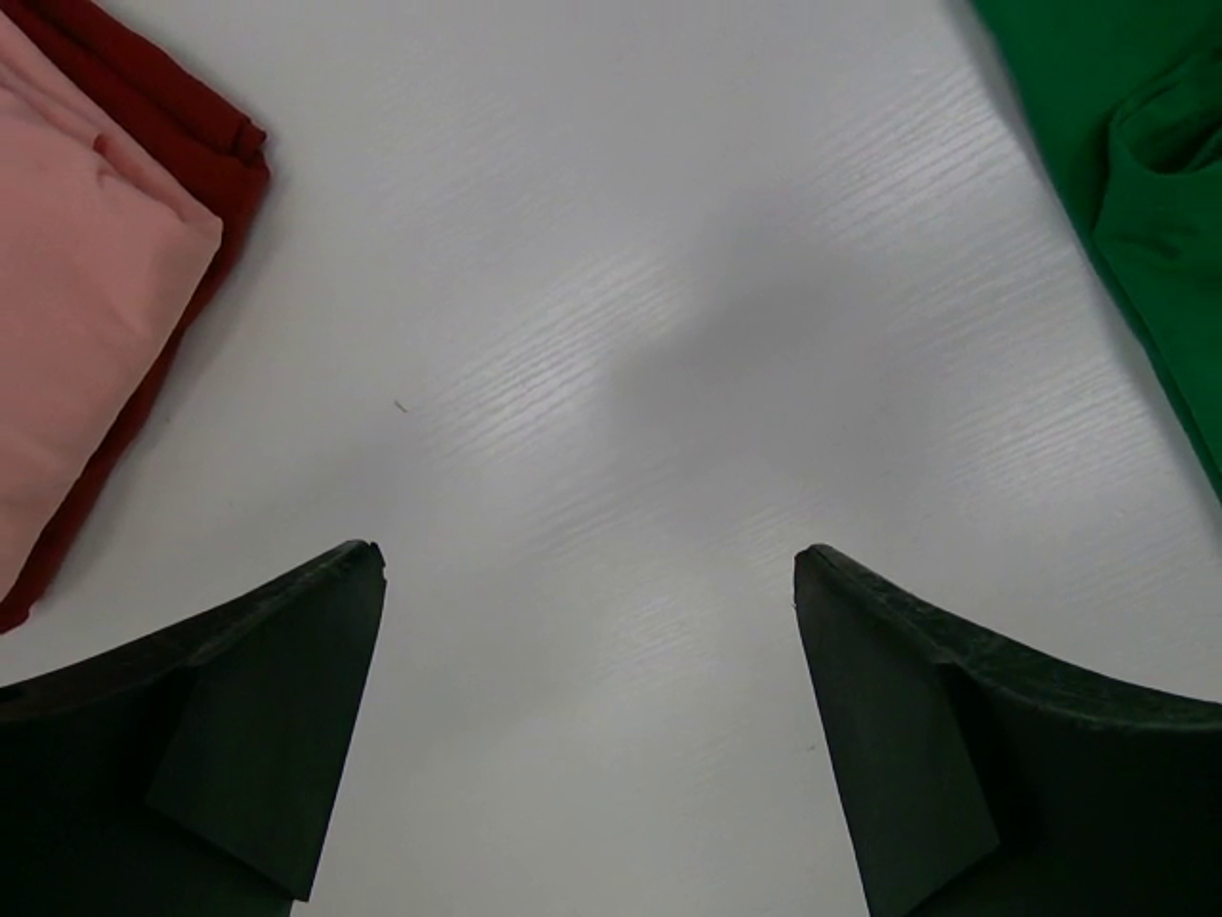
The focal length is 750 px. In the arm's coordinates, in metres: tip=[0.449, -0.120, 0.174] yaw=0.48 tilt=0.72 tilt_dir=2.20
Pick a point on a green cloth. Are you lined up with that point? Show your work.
Green cloth: pixel (1117, 77)
Spot straight below the gripper: (653, 442)
Gap right in the picture ≈ 0.156 m
Gap up in the picture ≈ 0.126 m
Picture right, in the arm's axes = (cos(yaw), sin(yaw)) = (cos(0.48), sin(0.48)) = (0.887, 0.462)
Picture up, in the arm's axes = (-sin(yaw), cos(yaw)) = (-0.462, 0.887)
Move = gap right × picture right + gap up × picture up = 0.156 × (0.887, 0.462) + 0.126 × (-0.462, 0.887) = (0.080, 0.184) m
New position = tip + move = (0.449, -0.120) + (0.080, 0.184) = (0.529, 0.064) m
Length of the move = √(0.080² + 0.184²) = 0.201 m
Lined up (within 0.02 m)? 0.201 ≥ 0.02, so no
